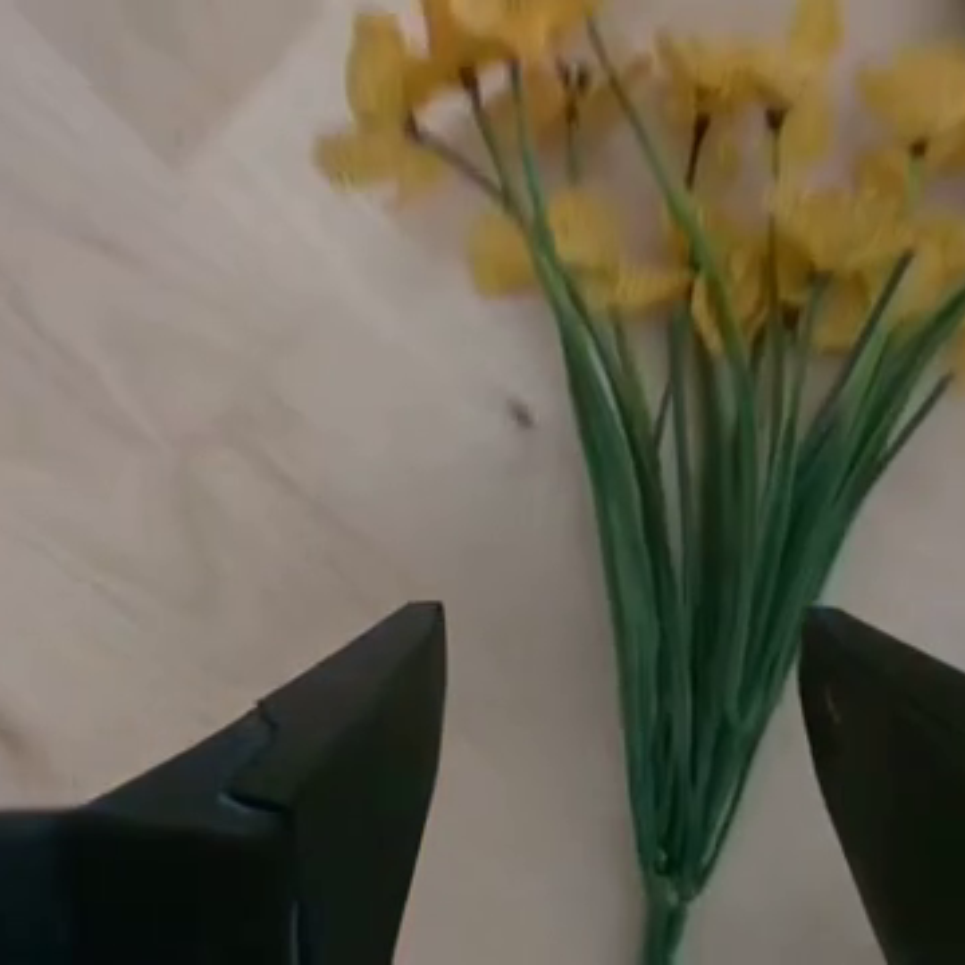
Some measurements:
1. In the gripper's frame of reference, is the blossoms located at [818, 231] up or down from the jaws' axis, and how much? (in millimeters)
up: 44
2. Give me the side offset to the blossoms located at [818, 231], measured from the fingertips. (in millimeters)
right: 40
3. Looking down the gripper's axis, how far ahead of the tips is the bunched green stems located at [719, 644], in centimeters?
5.6
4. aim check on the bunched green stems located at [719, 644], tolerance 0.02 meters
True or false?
False
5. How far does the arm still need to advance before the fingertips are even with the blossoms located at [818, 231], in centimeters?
7.3
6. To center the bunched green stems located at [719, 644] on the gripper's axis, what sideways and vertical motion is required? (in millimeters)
right: 24, then down: 35
